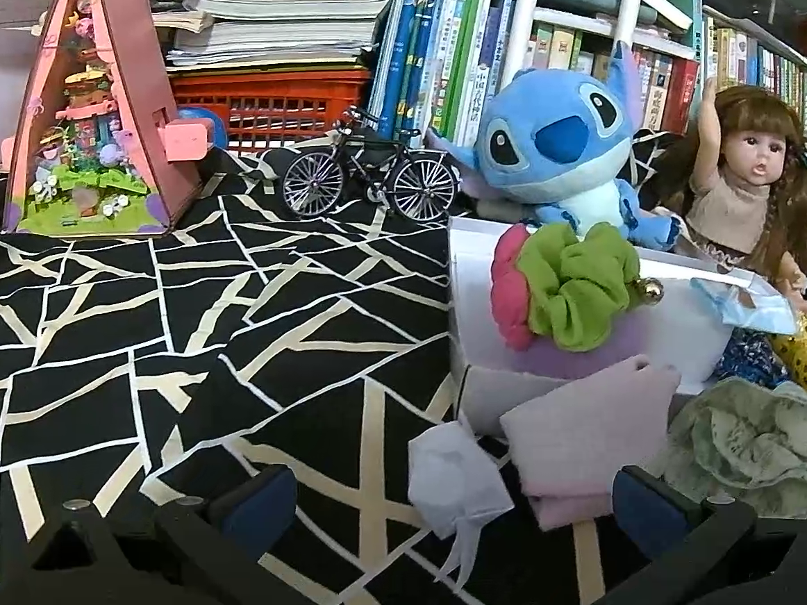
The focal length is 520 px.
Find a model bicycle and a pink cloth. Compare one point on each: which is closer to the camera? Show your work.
Model bicycle: pixel (412, 180), depth ≈ 48.6 cm
Pink cloth: pixel (571, 438), depth ≈ 18.4 cm
Comparison: 18.4 < 48.6
Closer to the camera: pink cloth
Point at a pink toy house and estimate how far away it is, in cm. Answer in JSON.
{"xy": [100, 155], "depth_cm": 33.4}
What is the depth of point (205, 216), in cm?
42.9
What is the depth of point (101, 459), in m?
0.172
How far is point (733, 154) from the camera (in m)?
0.451
